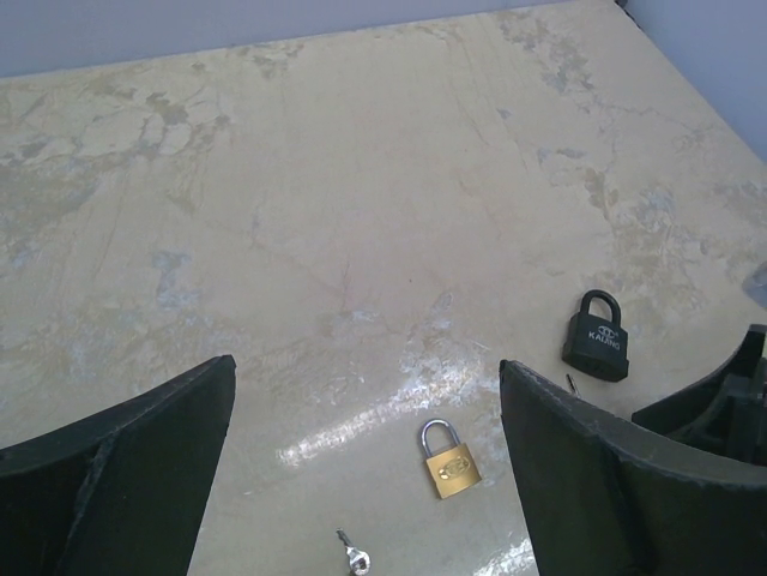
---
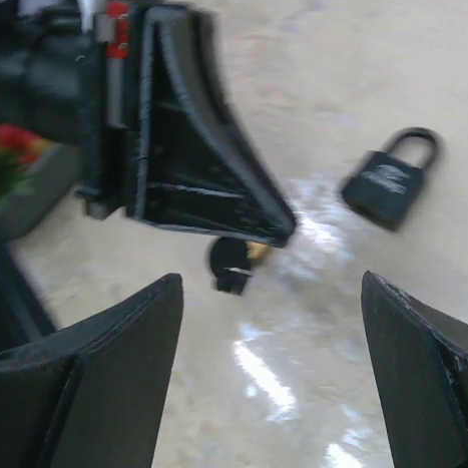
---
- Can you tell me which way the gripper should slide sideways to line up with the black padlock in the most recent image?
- Right
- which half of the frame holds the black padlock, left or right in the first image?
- Right
